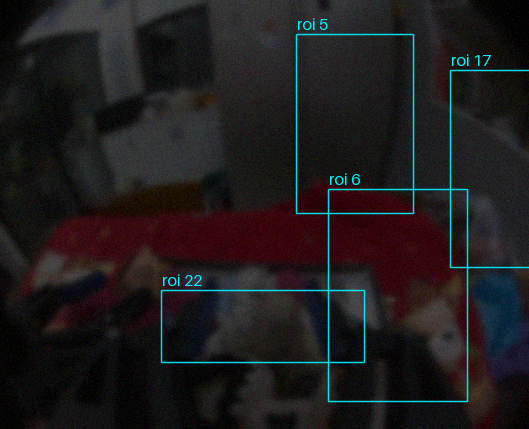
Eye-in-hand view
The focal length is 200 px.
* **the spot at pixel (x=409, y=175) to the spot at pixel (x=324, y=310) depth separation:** 70 cm.
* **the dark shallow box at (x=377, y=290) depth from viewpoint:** 19 cm.
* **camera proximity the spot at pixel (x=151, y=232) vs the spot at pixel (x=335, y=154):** The spot at pixel (x=151, y=232).
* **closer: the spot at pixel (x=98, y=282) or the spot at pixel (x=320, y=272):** The spot at pixel (x=98, y=282).
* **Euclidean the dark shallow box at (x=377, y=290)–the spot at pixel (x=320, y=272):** 7 cm.
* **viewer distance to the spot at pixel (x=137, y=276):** 17 cm.
